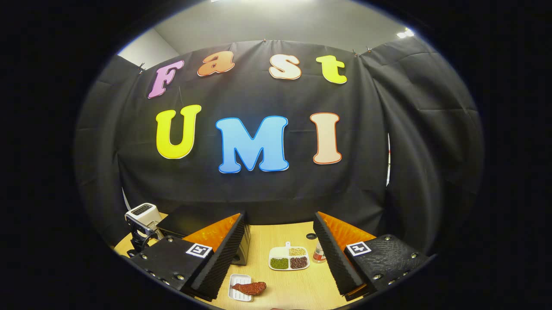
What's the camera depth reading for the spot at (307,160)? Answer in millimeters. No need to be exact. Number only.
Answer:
653
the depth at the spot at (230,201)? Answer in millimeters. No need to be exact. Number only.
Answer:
647
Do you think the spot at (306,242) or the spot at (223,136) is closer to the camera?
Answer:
spot at (306,242)
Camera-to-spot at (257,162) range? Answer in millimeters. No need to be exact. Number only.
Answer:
640
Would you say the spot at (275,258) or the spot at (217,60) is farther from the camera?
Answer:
spot at (217,60)
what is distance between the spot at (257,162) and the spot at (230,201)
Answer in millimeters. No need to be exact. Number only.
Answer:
276
